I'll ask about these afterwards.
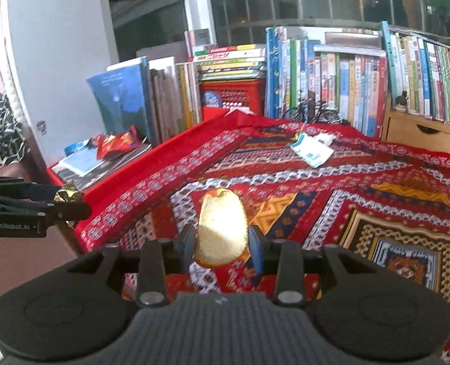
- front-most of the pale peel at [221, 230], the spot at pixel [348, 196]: pale peel at [221, 230]
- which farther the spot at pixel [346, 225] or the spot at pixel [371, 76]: spot at pixel [371, 76]
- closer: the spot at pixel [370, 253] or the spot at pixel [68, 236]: spot at pixel [370, 253]
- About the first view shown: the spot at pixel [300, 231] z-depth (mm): 338
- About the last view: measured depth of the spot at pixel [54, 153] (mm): 566
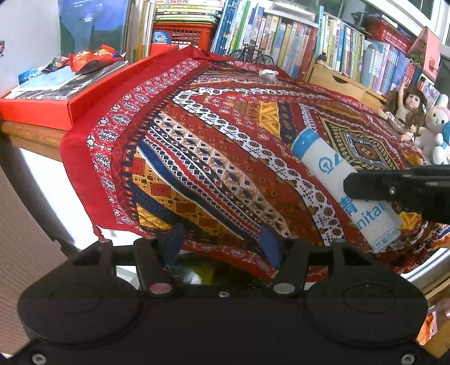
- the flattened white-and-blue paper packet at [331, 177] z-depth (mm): 152
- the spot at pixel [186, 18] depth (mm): 558
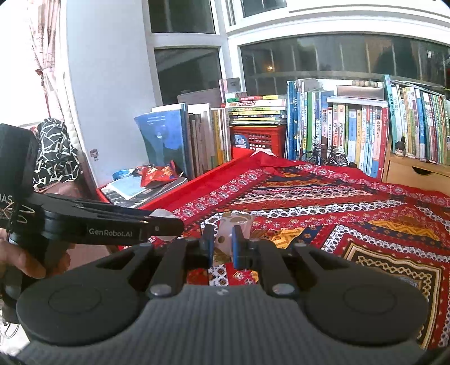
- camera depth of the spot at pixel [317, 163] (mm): 674
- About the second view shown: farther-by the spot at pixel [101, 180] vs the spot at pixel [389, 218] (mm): 141
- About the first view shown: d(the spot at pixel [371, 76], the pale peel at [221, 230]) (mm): 618
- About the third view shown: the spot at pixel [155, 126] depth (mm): 656
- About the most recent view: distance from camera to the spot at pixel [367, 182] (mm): 526
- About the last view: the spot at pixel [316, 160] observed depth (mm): 673
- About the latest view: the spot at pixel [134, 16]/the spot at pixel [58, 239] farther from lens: spot at pixel [134, 16]
